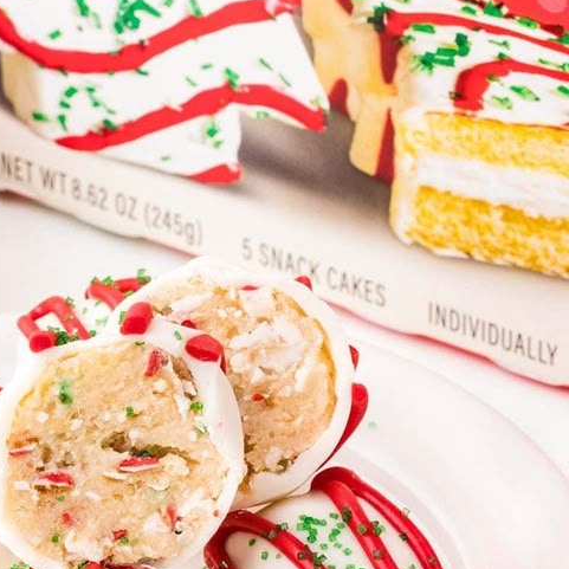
Prompt: For this image, is the surface at (x=224, y=303) less than 22 centimetres away from the camera?
Response: no

Prompt: Report the depth value at the surface at (x=70, y=79). Round it. Write numbers in words.
Response: forty-nine centimetres

Prompt: How far back from the lens is the cake ball interior at (x=112, y=456)? Round it. Write numbers in words.
Response: thirty-six centimetres

Prompt: From where this photo was taken, how far away is the surface at (x=65, y=14)? Round it. Write numbers in words.
Response: forty-eight centimetres

Prompt: Work out how far the surface at (x=418, y=266) is from the camera's viewpoint. Round it. Write numbers in words.
Response: forty-six centimetres

